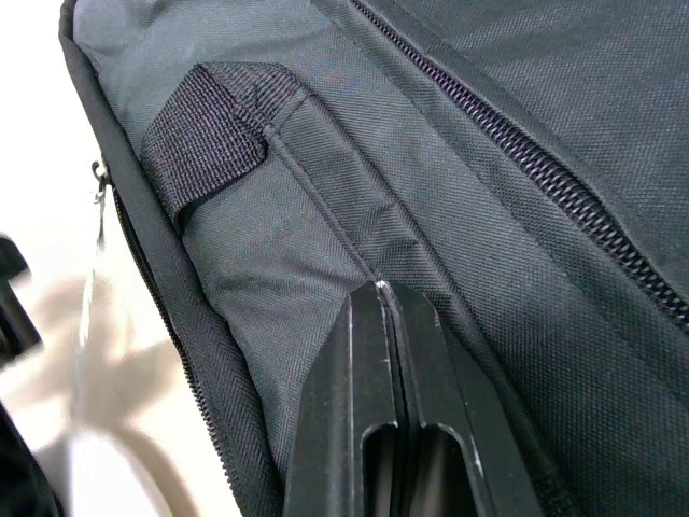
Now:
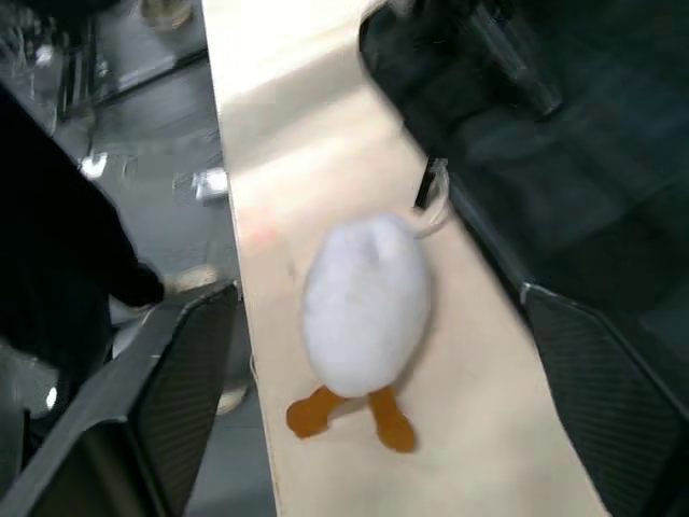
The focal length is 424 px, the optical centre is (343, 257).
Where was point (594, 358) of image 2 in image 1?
on the gripper
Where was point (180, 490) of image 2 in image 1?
on the gripper
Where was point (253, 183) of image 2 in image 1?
out of view
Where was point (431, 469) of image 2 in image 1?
out of view
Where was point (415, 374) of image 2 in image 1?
out of view
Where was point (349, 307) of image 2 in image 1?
out of view
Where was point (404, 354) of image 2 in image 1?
out of view
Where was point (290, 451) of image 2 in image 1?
out of view
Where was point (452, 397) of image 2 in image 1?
out of view
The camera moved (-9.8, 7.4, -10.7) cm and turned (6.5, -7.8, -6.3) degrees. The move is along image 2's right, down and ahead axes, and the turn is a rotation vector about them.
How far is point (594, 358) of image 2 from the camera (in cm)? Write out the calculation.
Match in image 1: it moves with the camera, so can't triangulate
Depth ≈ 7.2 cm
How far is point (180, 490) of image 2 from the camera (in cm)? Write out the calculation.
Match in image 1: it moves with the camera, so can't triangulate
Depth ≈ 6.7 cm
